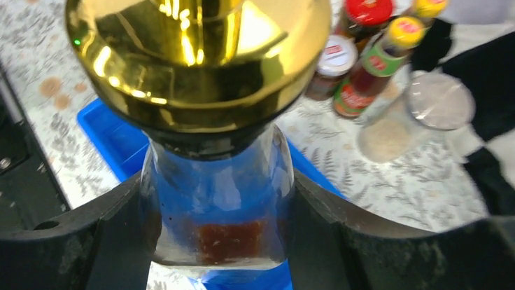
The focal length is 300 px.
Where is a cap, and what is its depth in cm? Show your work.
Position in the image: (406, 28)
Endpoints: (390, 23), (420, 39)
Size in the image = √((420 - 390)² + (39 - 23)²) = 34 px
Actual size ≈ 3.5 cm
Distance from the camera = focal length · actual size / size in the image = 300 · 3.5 / 34 = 30.9 cm
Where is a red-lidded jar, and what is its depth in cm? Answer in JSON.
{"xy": [367, 6], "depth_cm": 39.6}
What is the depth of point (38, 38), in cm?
56.7
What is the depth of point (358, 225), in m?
0.072
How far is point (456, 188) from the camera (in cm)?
44.2
